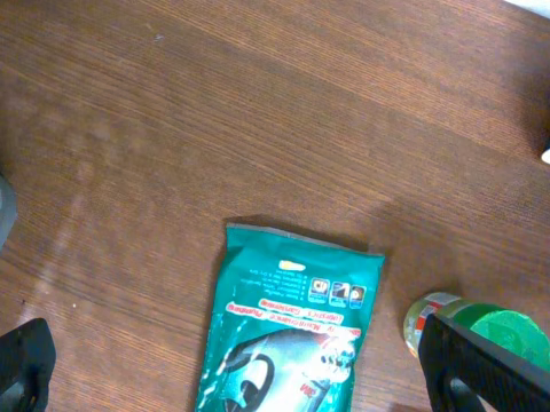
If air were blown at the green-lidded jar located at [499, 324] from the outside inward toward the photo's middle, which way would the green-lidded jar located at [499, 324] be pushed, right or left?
left
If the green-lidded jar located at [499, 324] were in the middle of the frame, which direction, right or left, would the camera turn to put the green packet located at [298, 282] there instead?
left
